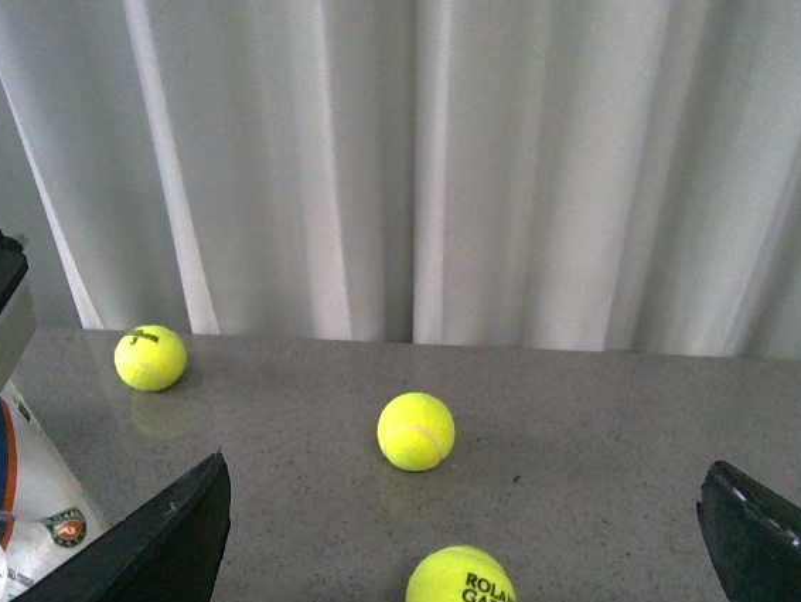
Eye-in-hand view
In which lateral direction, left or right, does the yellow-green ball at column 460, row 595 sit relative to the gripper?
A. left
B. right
B. right
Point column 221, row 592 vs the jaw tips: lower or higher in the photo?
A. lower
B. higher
A. lower
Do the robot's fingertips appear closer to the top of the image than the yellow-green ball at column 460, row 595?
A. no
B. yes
B. yes
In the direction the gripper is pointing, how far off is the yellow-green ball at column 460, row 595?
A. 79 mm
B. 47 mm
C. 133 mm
C. 133 mm
